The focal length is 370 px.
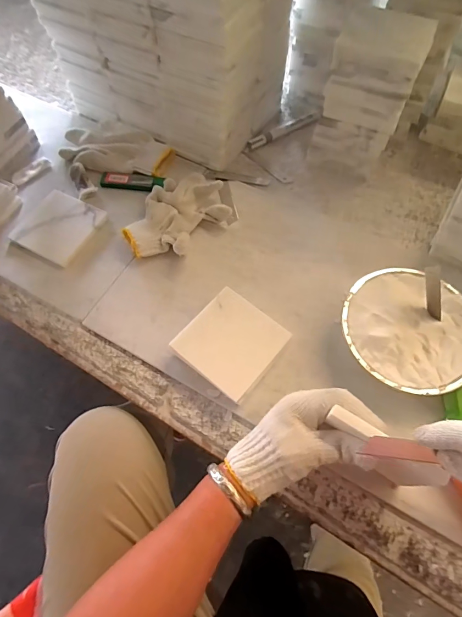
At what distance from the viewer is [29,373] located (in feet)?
4.223

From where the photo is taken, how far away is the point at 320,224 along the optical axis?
52.8 cm

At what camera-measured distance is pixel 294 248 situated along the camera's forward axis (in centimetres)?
50.9

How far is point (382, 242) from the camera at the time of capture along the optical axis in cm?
50.9

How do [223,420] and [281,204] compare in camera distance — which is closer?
[223,420]

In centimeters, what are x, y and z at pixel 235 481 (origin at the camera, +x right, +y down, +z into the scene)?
(0.4, 15.2, 32.6)

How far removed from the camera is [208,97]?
1.636ft

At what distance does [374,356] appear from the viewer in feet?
1.309

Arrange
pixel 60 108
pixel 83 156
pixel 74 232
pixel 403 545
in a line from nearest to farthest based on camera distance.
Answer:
1. pixel 403 545
2. pixel 74 232
3. pixel 83 156
4. pixel 60 108

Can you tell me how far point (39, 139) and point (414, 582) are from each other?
772 millimetres

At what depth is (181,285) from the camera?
490 millimetres

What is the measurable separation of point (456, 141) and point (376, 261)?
0.302 m

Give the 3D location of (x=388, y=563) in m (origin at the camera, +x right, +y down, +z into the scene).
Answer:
(0.154, 0.250, 0.360)

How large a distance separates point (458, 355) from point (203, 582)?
0.337 m

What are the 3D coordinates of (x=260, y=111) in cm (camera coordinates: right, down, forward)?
(4.7, -31.9, 60.4)

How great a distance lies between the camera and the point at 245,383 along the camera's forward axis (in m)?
0.402

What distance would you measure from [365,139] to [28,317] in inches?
20.42

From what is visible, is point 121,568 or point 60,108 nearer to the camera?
point 121,568

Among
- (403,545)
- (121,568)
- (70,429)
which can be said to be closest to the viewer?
(121,568)

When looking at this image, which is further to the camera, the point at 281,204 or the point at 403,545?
the point at 281,204

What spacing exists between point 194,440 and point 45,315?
0.834 feet

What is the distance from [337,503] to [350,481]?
2.6 cm

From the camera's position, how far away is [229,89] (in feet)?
1.607
